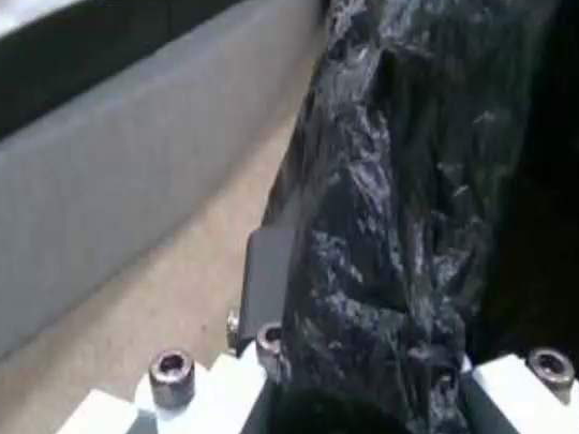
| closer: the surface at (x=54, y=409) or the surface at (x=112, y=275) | The surface at (x=54, y=409) |
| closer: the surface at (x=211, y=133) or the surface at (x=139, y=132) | The surface at (x=139, y=132) |
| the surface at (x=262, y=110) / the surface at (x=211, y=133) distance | 185 millimeters |
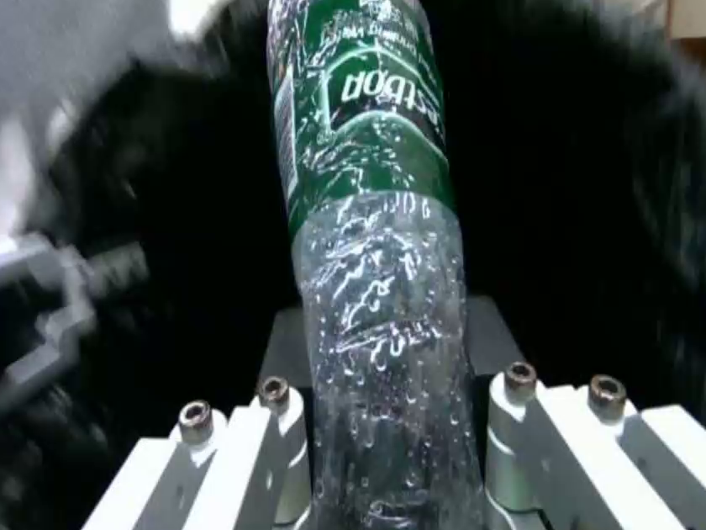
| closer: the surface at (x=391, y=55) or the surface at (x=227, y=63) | The surface at (x=391, y=55) |
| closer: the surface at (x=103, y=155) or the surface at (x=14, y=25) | The surface at (x=103, y=155) |
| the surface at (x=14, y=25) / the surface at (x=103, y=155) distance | 335 millimeters |
